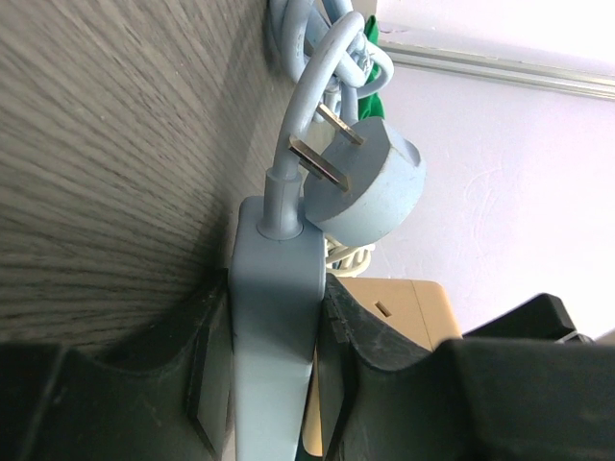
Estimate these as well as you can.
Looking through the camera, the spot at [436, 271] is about seventy-five centimetres away.
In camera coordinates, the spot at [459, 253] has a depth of seventy-five centimetres.
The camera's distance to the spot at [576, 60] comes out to seventy-four centimetres.
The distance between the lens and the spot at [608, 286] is seventy-three centimetres.
